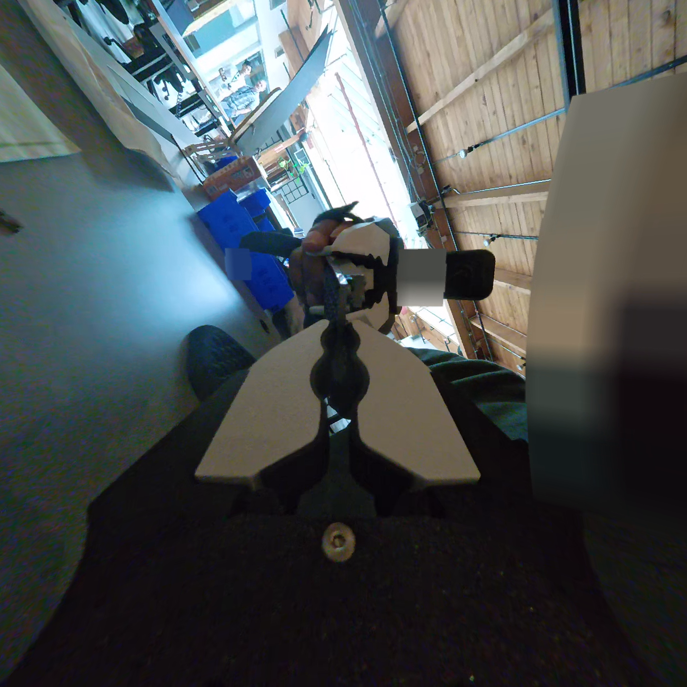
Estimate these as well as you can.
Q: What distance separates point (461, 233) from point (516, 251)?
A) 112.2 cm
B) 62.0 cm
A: A
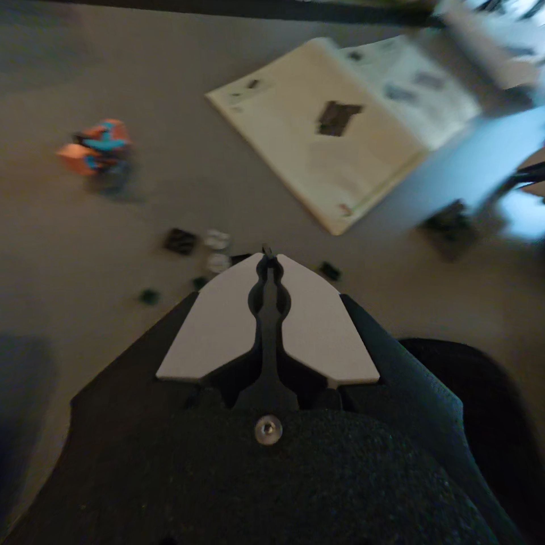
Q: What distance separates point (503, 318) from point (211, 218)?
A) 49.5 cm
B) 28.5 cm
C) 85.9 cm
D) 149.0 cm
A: B
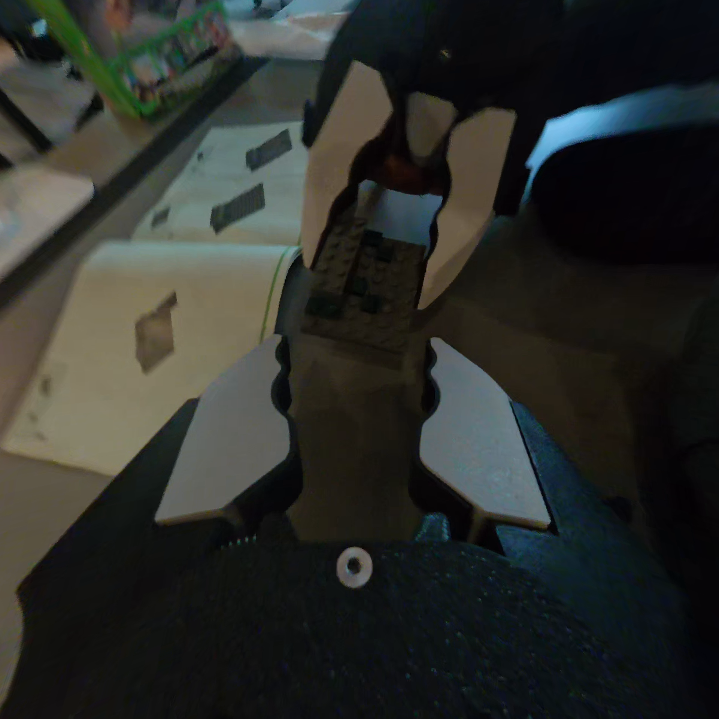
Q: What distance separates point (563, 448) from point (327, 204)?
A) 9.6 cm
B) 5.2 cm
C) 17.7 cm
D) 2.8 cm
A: C
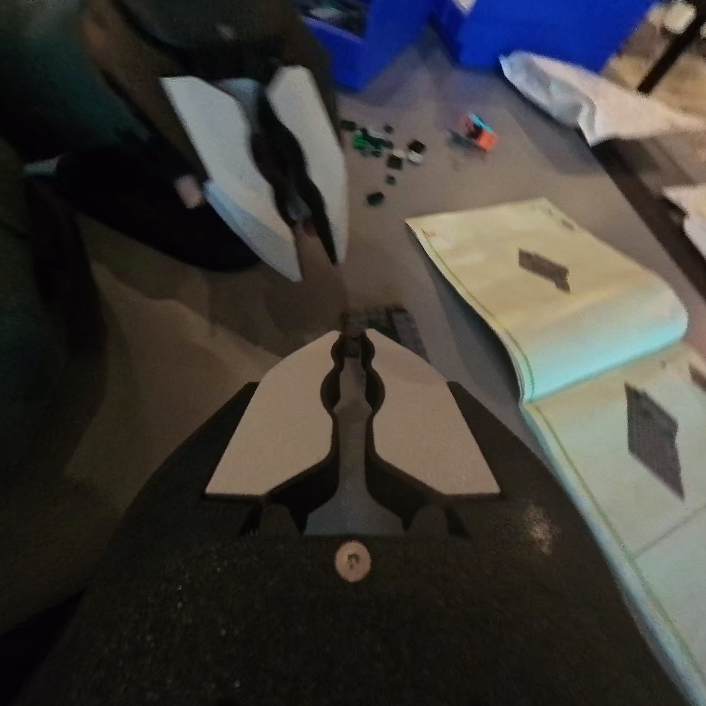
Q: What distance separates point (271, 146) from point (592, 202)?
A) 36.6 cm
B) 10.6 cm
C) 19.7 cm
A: A
